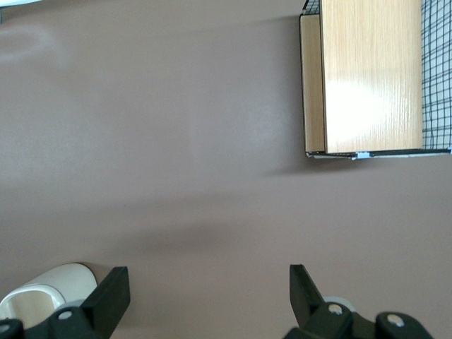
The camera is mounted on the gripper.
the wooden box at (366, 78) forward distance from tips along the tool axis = 31.2 centimetres
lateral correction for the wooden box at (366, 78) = Right
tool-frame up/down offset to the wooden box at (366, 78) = 16.6 centimetres up
